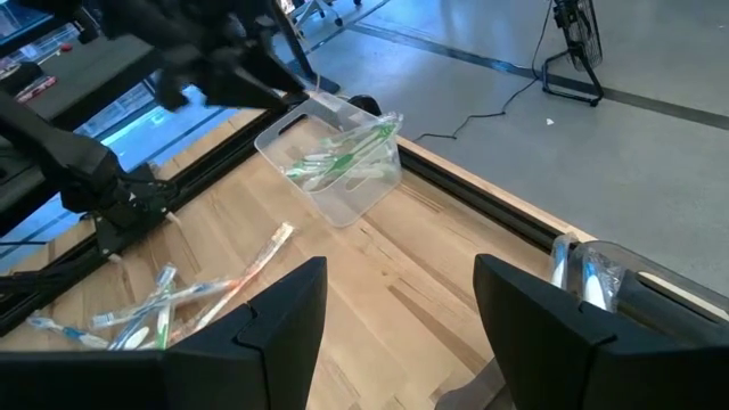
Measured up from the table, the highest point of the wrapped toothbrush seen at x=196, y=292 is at 2 cm.
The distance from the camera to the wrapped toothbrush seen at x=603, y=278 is 27 cm.
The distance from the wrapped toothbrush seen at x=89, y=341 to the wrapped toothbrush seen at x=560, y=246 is 58 cm.
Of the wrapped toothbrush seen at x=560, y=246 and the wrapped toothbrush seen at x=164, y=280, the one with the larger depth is the wrapped toothbrush seen at x=164, y=280.
